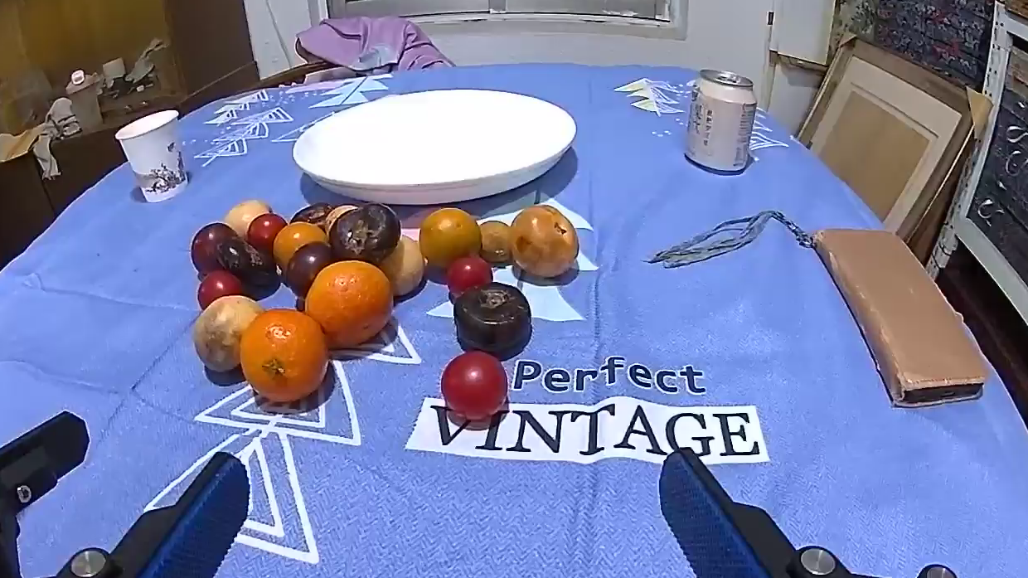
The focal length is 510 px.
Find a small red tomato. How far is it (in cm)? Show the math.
Location: (475, 387)
Endpoints: (474, 351), (474, 420)
Size in pixels = 420 - 351 = 69 px
Actual size ≈ 3.1 cm
Depth = focal length * actual size / size in pixels = 510 * 3.1 / 69 = 22.9 cm
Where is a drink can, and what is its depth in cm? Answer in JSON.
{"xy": [724, 106], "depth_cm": 38.6}
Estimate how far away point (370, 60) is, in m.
1.18
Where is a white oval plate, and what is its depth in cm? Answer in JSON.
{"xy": [429, 148], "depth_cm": 47.7}
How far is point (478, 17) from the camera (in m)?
1.40
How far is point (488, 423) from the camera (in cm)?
23.1
